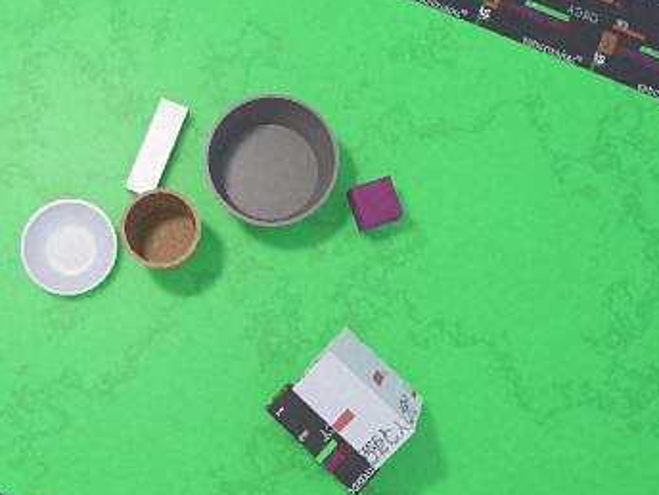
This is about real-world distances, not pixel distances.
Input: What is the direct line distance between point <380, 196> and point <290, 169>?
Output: 0.099 m
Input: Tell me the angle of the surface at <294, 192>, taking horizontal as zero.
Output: 0°
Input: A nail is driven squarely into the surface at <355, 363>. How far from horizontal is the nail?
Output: 22°
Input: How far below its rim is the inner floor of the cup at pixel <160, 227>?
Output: 0.068 m
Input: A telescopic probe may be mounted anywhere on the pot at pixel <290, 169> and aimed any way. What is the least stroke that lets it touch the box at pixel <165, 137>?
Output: 0.039 m
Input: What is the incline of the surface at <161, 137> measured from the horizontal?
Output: 1°
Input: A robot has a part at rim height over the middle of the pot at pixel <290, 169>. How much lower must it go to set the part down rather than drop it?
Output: 0.063 m
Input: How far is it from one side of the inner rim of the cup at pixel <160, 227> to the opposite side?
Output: 0.066 m
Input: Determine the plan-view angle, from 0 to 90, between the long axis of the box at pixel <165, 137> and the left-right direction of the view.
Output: 69°
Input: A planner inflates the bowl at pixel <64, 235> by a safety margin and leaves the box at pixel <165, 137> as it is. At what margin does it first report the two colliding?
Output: 0.032 m
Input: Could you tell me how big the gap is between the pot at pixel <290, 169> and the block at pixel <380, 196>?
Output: 0.018 m
